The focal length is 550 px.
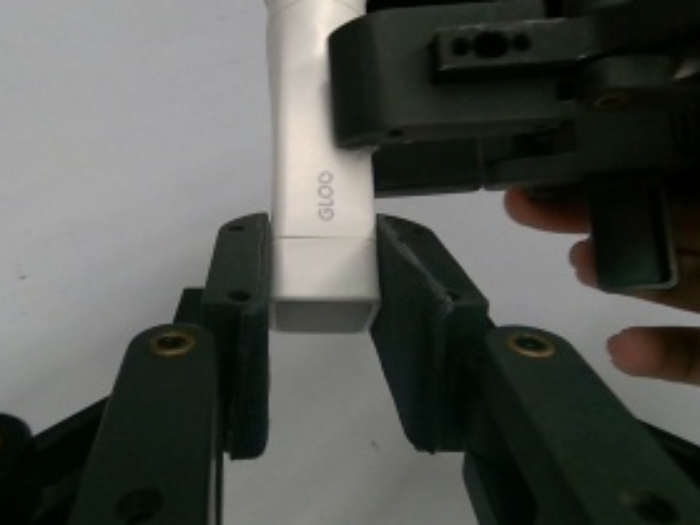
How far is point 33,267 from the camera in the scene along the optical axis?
19.4 cm

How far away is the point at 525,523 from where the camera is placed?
6.8cm

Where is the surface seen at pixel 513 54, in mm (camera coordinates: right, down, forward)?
(28, -36, 98)

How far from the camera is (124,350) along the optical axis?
7.49 inches

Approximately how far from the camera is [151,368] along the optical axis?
0.209ft

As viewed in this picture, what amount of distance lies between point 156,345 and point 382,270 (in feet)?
0.14

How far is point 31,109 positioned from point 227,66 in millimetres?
125

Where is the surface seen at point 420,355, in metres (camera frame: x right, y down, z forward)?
(0.010, 0.013, 0.081)

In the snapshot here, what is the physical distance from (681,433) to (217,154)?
0.877 feet

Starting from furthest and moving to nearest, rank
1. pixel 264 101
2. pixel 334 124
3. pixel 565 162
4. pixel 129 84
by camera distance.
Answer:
pixel 264 101 → pixel 129 84 → pixel 565 162 → pixel 334 124

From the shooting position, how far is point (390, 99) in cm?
8.9

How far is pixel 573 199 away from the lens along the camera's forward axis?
16.7cm

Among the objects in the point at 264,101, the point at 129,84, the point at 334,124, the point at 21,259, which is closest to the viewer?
the point at 334,124

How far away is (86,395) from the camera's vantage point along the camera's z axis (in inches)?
6.87

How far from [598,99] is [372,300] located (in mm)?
53

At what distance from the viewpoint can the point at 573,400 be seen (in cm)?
6.4

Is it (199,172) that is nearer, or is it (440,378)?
(440,378)

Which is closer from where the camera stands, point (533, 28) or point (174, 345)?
point (174, 345)

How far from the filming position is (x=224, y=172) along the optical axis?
269 mm

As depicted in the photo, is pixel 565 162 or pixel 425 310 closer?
pixel 425 310

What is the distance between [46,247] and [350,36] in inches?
6.45

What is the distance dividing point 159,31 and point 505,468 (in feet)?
1.10

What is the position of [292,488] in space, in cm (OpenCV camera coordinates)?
(-2.0, 7.7, 18.5)
